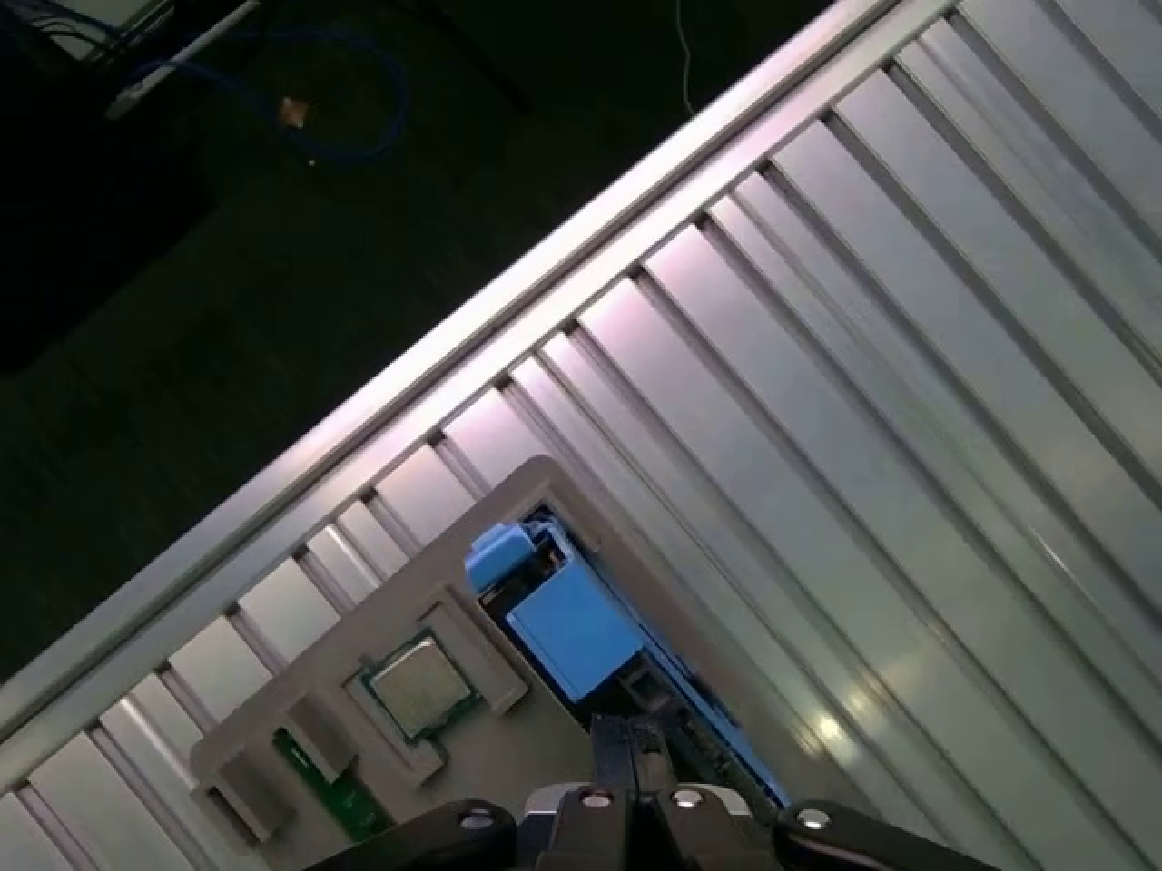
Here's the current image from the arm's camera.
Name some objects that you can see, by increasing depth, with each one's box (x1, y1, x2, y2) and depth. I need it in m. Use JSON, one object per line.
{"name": "blue plastic device", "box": [465, 521, 645, 702], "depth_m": 0.165}
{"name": "green RAM module", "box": [272, 729, 392, 842], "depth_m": 0.291}

